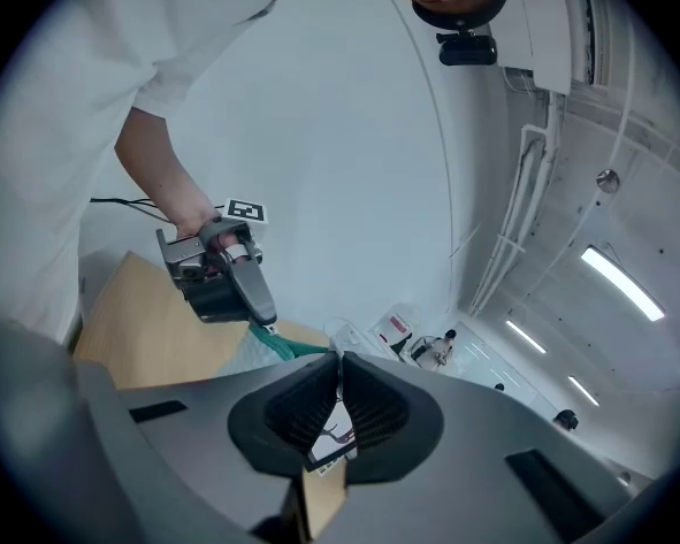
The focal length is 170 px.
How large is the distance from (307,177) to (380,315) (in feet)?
4.771

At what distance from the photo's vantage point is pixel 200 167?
1.336 feet

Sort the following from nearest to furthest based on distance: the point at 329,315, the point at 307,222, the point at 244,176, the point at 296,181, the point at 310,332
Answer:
the point at 244,176, the point at 296,181, the point at 307,222, the point at 310,332, the point at 329,315

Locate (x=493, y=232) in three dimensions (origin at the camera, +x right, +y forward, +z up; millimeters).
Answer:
(2789, 2515, 698)

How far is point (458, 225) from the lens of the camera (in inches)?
64.00

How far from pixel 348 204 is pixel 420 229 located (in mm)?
741

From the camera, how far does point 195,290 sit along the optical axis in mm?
196

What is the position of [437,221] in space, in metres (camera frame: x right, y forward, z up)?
(0.839, 1.340, 0.432)

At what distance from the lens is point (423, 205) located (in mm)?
1112

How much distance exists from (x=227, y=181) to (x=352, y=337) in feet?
2.122

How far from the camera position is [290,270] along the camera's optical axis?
824 mm

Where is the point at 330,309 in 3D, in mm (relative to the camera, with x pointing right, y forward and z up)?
(-64, 1185, -263)

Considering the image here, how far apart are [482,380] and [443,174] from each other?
548.3 centimetres

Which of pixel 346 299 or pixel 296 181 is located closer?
pixel 296 181

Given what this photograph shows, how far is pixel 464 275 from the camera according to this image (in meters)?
2.912

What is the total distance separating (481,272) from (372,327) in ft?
12.379

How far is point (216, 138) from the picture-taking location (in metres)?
0.385

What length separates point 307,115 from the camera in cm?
48.1

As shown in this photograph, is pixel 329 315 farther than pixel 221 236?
Yes

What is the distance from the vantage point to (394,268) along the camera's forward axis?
4.404 feet

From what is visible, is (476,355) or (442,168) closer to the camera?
(442,168)

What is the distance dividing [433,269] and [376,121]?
1.646m

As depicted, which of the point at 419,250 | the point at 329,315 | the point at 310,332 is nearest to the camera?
the point at 310,332
